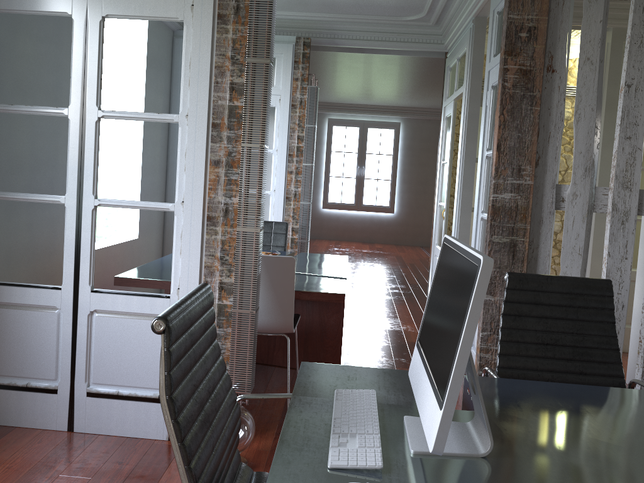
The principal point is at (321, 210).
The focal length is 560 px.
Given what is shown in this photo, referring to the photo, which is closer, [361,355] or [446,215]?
[361,355]

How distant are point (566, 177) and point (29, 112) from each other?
17.0 ft

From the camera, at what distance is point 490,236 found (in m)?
2.51

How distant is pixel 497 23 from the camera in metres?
3.83

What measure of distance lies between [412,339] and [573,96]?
125 inches

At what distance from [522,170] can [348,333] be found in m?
2.84

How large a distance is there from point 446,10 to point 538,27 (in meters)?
2.99

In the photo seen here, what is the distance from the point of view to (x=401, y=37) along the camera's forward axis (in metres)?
5.89

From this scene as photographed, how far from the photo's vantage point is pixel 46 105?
8.97 feet

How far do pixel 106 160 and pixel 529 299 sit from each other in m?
2.04

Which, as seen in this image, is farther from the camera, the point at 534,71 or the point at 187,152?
the point at 187,152

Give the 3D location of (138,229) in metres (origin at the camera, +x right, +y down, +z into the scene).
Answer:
(-0.91, 0.09, 2.74)

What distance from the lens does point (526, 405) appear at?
1.62 meters

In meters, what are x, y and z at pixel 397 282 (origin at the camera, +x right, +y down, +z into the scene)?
(1.03, 0.99, 7.60)

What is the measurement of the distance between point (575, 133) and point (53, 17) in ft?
8.29

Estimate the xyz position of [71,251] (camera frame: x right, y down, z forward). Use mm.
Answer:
(-1238, 205, 2750)

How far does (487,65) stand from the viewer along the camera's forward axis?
3968 millimetres

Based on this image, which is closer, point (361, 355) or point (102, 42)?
point (102, 42)

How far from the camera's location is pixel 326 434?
1.35 meters

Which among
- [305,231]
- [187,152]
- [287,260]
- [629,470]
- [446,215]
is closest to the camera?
[629,470]

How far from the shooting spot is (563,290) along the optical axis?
87.3 inches

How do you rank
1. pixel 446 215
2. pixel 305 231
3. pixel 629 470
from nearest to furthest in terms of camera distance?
1. pixel 629 470
2. pixel 446 215
3. pixel 305 231

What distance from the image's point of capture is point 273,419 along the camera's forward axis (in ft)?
10.1
